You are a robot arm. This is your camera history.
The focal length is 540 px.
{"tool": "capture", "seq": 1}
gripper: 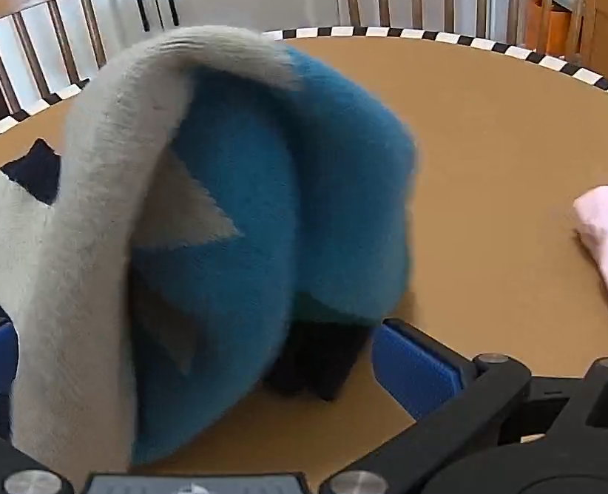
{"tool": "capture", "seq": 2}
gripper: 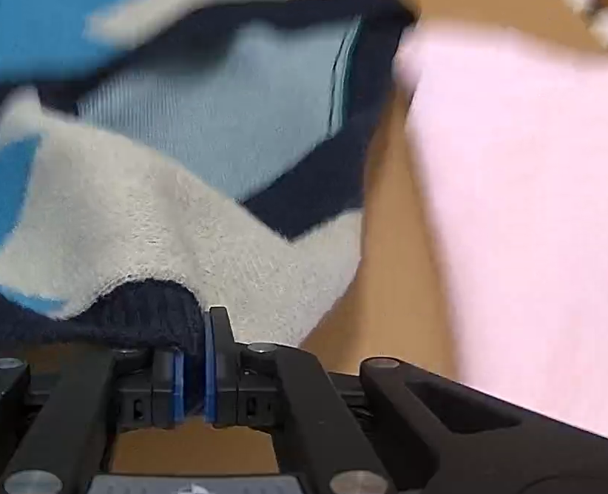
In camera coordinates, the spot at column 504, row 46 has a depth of 34 cm.
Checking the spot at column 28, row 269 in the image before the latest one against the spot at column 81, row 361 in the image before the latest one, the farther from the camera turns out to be the spot at column 28, row 269 in the image before the latest one.
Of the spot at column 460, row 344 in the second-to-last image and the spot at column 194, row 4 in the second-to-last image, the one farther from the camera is the spot at column 194, row 4 in the second-to-last image.
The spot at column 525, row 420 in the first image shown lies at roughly 9 cm from the camera.
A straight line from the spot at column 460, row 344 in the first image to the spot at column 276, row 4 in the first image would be 110 cm long.
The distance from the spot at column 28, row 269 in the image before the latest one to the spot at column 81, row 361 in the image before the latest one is 15 cm.
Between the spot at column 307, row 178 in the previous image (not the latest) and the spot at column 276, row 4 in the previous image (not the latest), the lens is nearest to the spot at column 307, row 178 in the previous image (not the latest).
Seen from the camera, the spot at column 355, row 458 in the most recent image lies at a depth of 7 cm.
